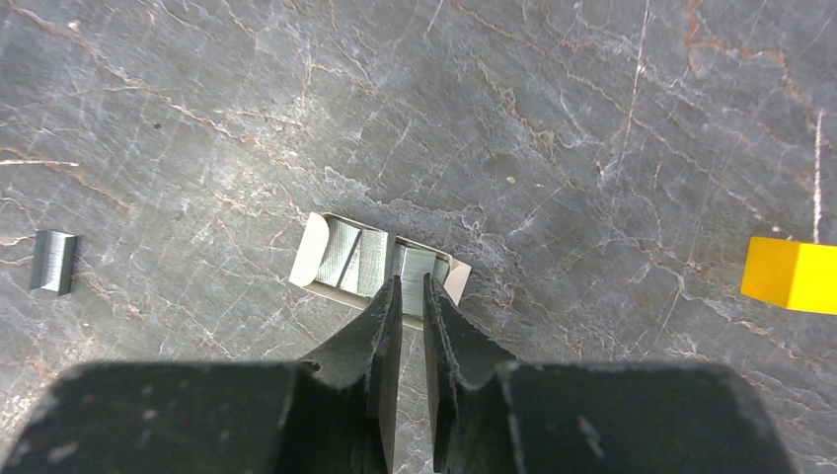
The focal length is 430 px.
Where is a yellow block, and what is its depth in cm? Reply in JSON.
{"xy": [789, 280], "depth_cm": 15.9}
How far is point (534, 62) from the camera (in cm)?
17.3
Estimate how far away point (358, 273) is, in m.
0.168
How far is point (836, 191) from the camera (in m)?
0.177
